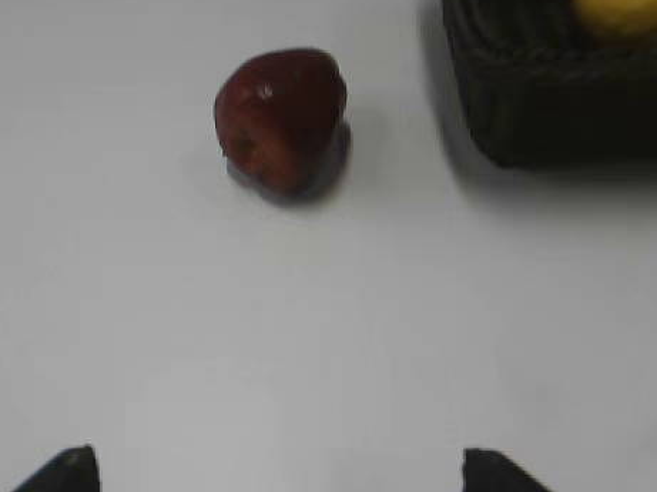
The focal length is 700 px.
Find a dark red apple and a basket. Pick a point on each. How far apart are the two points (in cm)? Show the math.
Dark red apple: at (282, 117), depth ≈ 37.4 cm
Basket: at (577, 114), depth ≈ 36.6 cm
Difference in the image plane ≈ 15.3 cm
Depth difference = 37.4 - 36.6 = 0.8 cm
Straight-line distance = √(difference in the image plane² + depth difference²) = √(15.3² + 0.8²) = 15.3 cm
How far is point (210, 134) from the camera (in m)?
0.454
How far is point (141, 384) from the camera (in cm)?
37.1
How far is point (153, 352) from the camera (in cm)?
38.0
